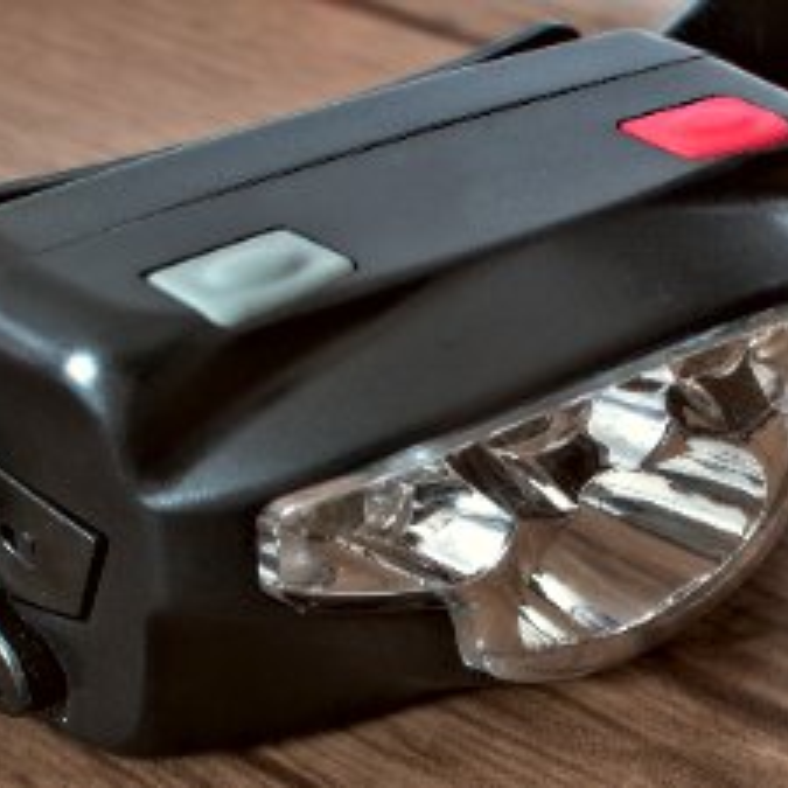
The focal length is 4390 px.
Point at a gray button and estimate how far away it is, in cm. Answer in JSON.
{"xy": [250, 274], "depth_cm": 25.7}
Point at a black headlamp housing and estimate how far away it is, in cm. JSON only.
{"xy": [309, 379], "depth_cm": 25.6}
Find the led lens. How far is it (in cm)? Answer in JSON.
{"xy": [586, 495], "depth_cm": 27.7}
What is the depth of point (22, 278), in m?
0.26
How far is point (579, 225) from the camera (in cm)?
26.6
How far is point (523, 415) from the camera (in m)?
0.26
